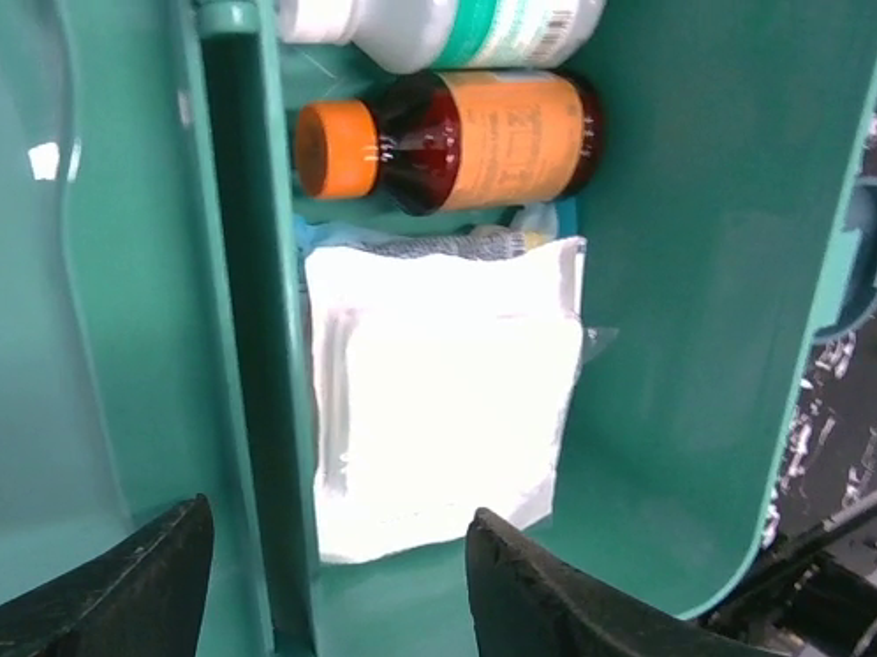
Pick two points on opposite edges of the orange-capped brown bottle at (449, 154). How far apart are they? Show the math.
True size ≈ 4.0 cm
Edge pixels: (449, 73), (449, 208)
Size in pixels = 208 - 73 = 135 px
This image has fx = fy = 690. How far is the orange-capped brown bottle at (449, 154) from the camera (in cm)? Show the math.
Depth = focal length * true size / size in pixels = 690 * 4.0 / 135 = 20.4 cm
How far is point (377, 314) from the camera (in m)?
0.202
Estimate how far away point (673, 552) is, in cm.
23.6
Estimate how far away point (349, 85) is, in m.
0.226
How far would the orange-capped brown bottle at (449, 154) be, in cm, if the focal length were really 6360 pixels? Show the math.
Depth = focal length * true size / size in pixels = 6360 * 4.0 / 135 = 188.4 cm
